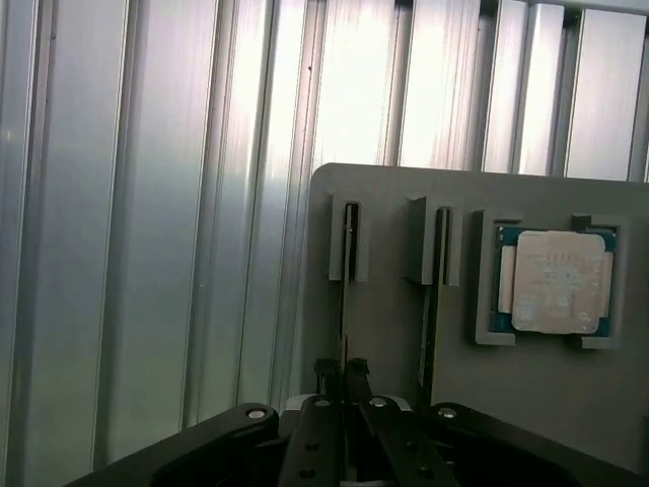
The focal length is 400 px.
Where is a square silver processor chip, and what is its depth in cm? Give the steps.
Location: (555, 281)
Edges: (557, 334), (566, 231)
Span in the image = √((566 - 557)² + (334 - 231)²) = 103 px
True span ≈ 4.4 cm
Depth = focal length · true span / span in the image = 400 · 4.4 / 103 = 17.1 cm
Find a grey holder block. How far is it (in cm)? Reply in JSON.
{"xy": [385, 346], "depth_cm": 17.6}
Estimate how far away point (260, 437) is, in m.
0.09
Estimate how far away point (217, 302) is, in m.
0.18
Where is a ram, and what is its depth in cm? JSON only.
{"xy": [345, 294], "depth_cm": 15.6}
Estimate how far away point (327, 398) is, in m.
0.11
